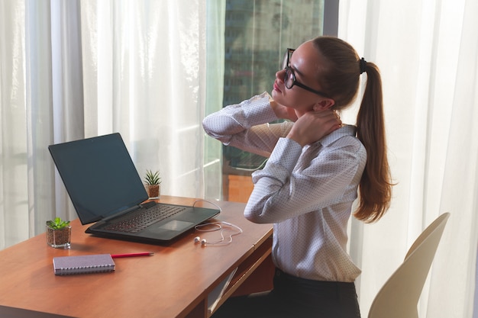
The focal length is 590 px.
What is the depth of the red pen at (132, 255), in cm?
147.1
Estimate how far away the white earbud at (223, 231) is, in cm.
170.7
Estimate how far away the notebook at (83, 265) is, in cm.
136.4
